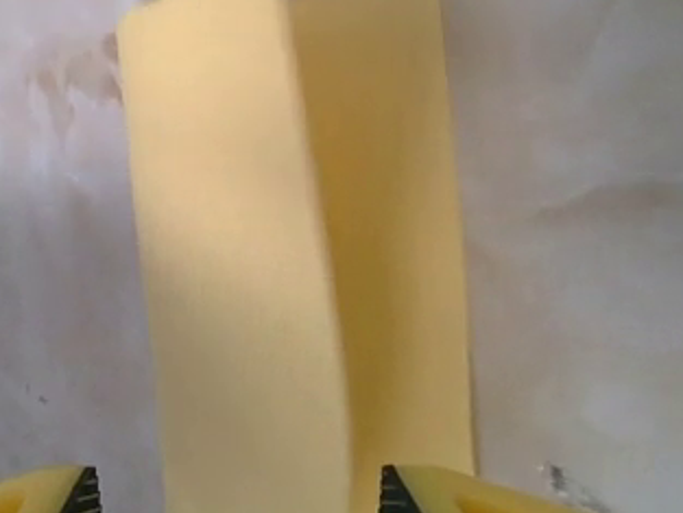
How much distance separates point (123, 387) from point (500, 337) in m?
0.123

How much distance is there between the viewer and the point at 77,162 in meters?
0.231

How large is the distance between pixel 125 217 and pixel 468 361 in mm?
104

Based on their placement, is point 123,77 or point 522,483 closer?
point 522,483

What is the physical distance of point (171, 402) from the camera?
218mm

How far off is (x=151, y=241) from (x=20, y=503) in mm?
133

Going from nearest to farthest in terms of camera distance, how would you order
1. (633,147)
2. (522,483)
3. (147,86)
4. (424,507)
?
(424,507) < (633,147) < (522,483) < (147,86)

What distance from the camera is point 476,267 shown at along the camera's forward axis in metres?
0.151

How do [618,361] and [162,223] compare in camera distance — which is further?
[162,223]

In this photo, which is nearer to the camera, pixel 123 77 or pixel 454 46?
pixel 454 46

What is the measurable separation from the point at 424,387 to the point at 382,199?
0.035 m

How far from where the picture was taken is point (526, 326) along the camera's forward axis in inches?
5.79

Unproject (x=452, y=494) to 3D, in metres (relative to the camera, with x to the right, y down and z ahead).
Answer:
(0.010, 0.022, 0.085)

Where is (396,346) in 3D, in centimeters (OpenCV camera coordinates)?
(1.0, 1.6, 16.3)

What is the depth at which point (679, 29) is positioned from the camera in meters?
0.121

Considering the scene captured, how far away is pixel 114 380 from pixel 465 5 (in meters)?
0.149

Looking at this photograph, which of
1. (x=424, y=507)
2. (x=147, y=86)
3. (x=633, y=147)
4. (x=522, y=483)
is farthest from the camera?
(x=147, y=86)

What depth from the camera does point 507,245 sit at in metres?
0.146

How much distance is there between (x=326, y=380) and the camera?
0.555ft

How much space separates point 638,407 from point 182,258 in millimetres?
105

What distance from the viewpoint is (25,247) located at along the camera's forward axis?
260 millimetres

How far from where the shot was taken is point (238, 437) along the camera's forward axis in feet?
0.647

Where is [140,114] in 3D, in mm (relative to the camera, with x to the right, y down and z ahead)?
(-48, -34, 201)
